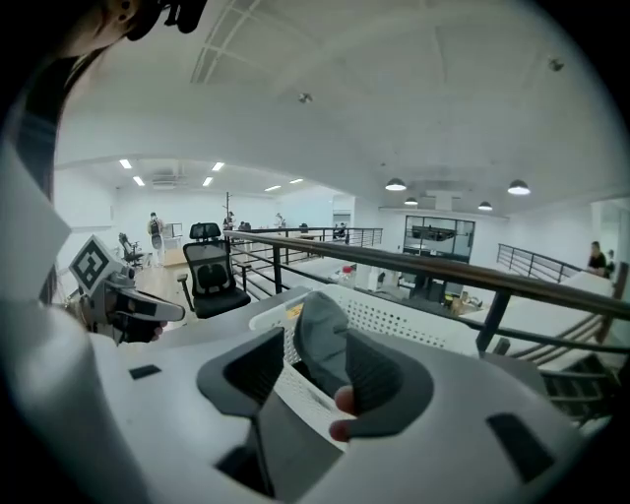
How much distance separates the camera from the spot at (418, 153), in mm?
About 3044 mm.
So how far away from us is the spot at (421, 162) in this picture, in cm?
Approximately 339.2 cm.
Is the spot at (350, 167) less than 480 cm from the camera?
Yep
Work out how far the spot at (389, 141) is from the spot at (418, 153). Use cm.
Close to 95.5 cm.
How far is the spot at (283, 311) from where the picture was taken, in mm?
That's 293 mm.
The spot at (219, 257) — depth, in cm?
That's 153.7 cm.
